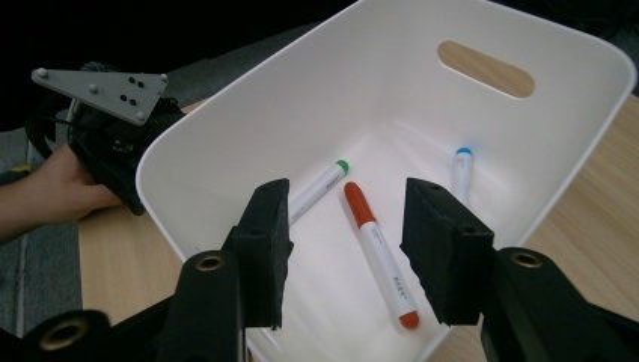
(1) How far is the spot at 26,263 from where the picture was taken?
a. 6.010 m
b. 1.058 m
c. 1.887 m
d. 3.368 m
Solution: b
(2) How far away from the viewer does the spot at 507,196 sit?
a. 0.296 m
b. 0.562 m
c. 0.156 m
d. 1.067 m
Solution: a
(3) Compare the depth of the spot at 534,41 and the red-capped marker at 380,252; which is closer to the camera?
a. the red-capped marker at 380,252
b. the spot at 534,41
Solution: b
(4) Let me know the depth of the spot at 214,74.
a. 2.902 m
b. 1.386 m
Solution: b
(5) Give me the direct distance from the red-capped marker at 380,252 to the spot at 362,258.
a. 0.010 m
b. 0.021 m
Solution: b
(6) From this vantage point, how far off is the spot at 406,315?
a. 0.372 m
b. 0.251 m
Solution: b
